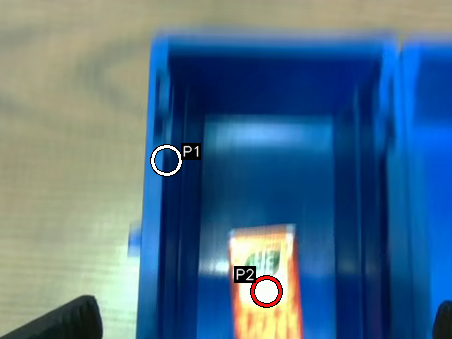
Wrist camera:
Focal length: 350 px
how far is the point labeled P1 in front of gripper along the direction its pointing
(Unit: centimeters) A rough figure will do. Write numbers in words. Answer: five centimetres
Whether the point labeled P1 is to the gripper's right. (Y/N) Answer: N
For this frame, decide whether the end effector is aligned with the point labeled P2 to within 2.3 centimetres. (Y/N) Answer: N
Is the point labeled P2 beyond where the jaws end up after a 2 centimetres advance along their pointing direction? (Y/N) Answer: Y
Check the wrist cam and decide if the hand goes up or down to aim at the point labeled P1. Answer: up
